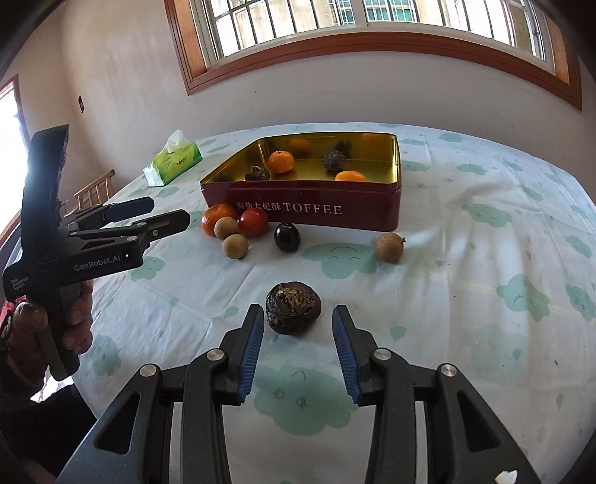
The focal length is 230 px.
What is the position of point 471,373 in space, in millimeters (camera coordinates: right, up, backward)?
(115, -79, -103)

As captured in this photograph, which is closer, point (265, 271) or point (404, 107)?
point (265, 271)

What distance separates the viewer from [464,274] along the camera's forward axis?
0.523 ft

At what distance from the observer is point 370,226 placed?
0.219 metres

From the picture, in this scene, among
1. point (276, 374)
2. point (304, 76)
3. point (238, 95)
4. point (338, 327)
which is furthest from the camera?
point (238, 95)

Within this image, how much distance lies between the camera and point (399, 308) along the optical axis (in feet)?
0.505

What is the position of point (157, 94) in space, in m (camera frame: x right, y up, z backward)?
(-0.756, 0.864, -0.844)

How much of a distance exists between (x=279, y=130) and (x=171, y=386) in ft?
2.204

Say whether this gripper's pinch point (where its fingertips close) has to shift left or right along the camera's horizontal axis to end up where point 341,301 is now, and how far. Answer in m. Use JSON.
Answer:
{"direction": "right", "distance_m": 0.032}

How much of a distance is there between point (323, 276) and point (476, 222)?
188mm

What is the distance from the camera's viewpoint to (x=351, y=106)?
1.976 ft

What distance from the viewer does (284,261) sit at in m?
0.212

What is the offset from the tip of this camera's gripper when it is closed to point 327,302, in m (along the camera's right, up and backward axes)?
(0.022, -0.001, -0.042)

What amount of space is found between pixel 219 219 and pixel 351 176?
151 millimetres

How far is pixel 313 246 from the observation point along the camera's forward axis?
219 millimetres

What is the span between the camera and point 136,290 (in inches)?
8.66

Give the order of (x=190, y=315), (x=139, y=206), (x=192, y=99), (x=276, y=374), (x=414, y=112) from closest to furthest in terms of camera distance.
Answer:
(x=276, y=374) < (x=190, y=315) < (x=139, y=206) < (x=414, y=112) < (x=192, y=99)

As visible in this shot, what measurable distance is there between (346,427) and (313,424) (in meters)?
0.020

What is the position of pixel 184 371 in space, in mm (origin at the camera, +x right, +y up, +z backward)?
(-43, -45, -72)

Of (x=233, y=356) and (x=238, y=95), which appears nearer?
(x=233, y=356)

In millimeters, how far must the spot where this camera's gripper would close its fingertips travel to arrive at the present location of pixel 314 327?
35

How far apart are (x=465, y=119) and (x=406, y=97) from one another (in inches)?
7.50

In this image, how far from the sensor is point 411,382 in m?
0.059

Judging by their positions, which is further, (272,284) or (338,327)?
(272,284)

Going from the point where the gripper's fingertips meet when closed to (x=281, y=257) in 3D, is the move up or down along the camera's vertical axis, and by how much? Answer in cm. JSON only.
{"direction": "up", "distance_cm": 3.3}

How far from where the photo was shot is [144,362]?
151 millimetres

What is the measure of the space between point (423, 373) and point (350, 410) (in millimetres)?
66
